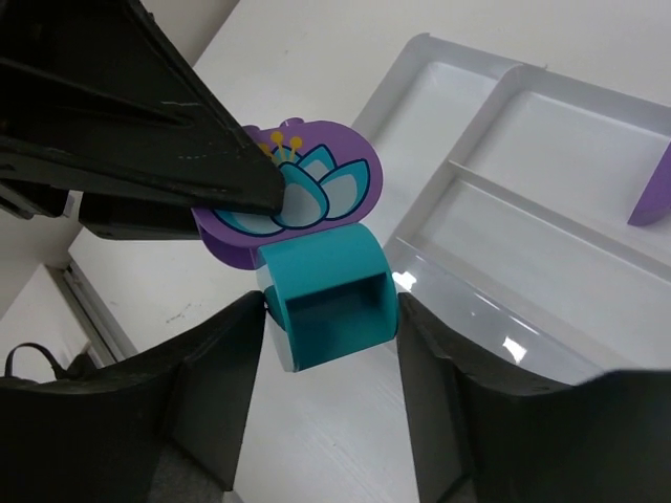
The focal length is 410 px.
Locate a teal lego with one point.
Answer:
(330, 299)

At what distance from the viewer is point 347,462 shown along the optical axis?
0.351 m

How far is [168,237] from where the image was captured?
0.536 ft

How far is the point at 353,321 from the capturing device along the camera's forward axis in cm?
12.9

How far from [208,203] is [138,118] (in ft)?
0.102

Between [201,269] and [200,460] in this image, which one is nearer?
[200,460]

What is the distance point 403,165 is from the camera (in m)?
0.409

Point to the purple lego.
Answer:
[304,194]

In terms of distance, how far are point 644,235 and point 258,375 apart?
357 mm

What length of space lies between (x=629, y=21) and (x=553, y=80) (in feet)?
0.310

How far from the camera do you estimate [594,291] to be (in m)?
0.304

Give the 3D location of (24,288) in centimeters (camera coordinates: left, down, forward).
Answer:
(49.5, 6.2, 62.9)

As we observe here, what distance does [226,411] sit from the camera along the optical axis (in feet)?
0.338

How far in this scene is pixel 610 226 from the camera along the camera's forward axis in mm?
313

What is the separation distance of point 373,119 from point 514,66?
0.138 m

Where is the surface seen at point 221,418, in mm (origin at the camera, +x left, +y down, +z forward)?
(30, 41, 99)

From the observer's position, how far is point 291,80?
0.517m

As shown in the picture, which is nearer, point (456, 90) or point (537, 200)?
point (537, 200)

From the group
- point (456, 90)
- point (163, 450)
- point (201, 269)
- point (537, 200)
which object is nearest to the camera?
point (163, 450)
